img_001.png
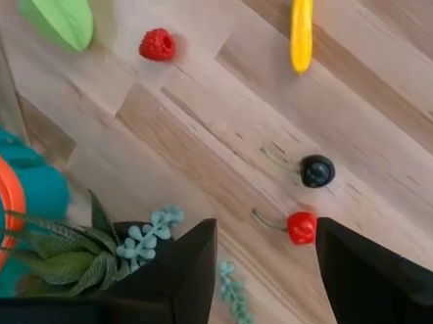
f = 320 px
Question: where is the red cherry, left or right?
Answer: right

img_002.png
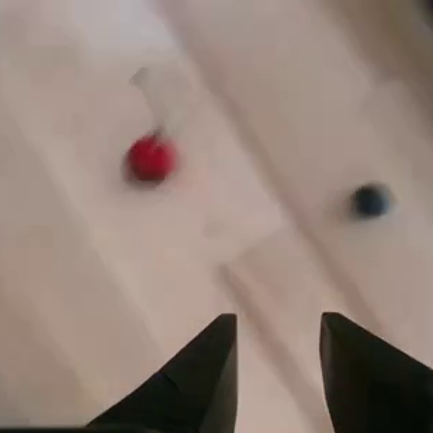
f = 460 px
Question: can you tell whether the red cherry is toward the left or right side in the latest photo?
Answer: left

